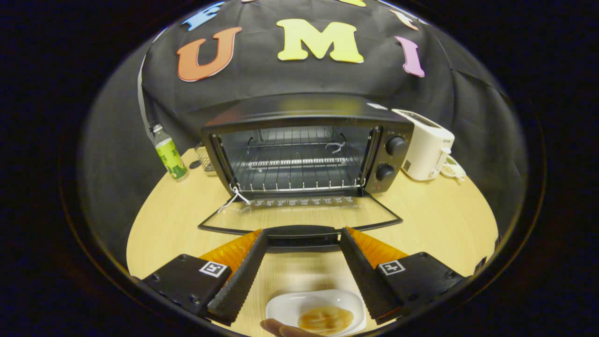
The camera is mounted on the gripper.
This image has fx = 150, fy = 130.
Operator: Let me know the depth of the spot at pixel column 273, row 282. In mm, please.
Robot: Maybe 163 millimeters.
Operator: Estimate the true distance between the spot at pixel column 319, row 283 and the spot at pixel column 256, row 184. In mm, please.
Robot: They're about 220 millimeters apart.
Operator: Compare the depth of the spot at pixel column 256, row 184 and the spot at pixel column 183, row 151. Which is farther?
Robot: The spot at pixel column 183, row 151 is the more distant one.
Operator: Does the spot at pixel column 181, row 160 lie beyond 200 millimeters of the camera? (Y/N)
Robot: Y
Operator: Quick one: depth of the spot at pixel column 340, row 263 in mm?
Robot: About 187 millimeters from the camera.
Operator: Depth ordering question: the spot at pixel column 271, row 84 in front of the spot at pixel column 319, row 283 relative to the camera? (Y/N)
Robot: N
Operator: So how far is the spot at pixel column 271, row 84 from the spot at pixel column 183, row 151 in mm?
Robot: Looks like 501 millimeters.
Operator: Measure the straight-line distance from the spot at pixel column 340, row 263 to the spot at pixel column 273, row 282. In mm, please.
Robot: That's roughly 105 millimeters.
